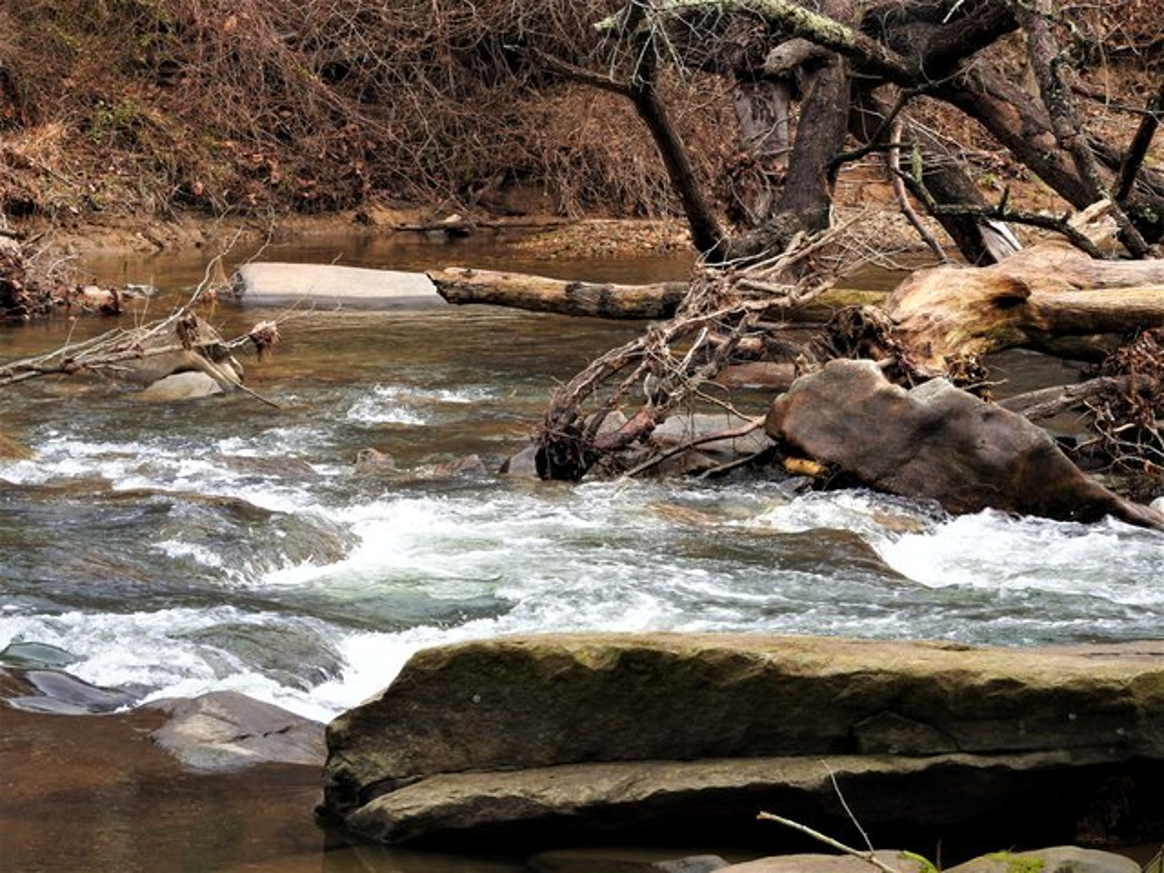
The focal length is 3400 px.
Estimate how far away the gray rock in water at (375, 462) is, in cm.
1751.2
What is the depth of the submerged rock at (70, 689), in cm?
992.4
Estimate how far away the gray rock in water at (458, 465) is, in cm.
1725.8
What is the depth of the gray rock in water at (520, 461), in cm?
1737.4
